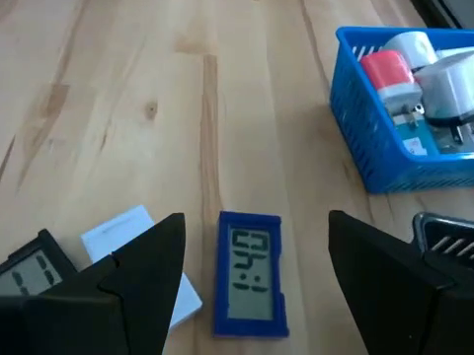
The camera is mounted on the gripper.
Teleop here, how wide is the small blue-framed digital clock at column 250, row 273 so I can set the jaws (centimeters)? Answer: 3 cm
I'm trying to figure out if the blue bin at column 433, row 108 or the black digital clock at column 23, row 271 is closer to the camera. Which? Answer: the black digital clock
What's the span of the small blue-framed digital clock at column 250, row 273 along its longest direction (centimeters)? Answer: 6 cm
